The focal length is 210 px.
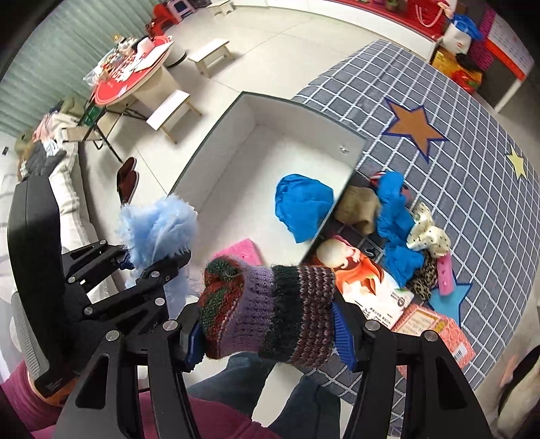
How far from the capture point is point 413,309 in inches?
8.47

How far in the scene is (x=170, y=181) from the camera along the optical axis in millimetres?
1042

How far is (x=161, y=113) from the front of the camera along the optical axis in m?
0.920

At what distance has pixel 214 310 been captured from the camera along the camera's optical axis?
0.085 metres

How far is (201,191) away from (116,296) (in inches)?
9.72

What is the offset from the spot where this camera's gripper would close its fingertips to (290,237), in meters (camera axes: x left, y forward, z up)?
(-0.027, 0.190, 0.026)

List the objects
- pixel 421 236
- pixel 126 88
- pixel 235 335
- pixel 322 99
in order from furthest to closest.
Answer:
pixel 126 88 → pixel 322 99 → pixel 421 236 → pixel 235 335

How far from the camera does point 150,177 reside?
3.552 ft

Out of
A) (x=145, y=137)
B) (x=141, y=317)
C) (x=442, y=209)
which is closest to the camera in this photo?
(x=141, y=317)

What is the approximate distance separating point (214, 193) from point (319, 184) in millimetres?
184

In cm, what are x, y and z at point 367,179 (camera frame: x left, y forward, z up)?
(-15.8, 31.3, 8.5)

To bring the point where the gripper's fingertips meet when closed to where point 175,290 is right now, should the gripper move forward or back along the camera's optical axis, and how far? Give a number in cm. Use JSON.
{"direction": "forward", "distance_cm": 3.7}

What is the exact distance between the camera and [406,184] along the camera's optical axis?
0.971 feet

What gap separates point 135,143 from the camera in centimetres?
118.3

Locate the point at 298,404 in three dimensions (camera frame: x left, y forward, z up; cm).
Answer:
(-5.9, 33.8, -38.2)

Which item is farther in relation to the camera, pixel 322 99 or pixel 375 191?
pixel 322 99

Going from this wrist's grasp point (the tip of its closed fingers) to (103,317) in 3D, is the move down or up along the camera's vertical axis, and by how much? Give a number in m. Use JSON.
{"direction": "down", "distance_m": 0.019}

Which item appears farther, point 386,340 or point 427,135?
point 427,135

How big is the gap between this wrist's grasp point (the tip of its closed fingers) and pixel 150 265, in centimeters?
9.8

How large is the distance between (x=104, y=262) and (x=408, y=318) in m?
0.337

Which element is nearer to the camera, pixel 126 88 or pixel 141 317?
pixel 141 317

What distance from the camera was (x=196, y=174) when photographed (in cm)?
29.0

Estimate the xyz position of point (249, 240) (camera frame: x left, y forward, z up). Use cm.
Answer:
(3.5, 31.7, -1.4)

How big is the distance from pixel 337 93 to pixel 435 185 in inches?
10.19

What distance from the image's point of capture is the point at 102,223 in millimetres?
1138

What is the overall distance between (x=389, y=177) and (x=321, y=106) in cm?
20.1

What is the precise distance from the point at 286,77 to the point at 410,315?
130.8cm
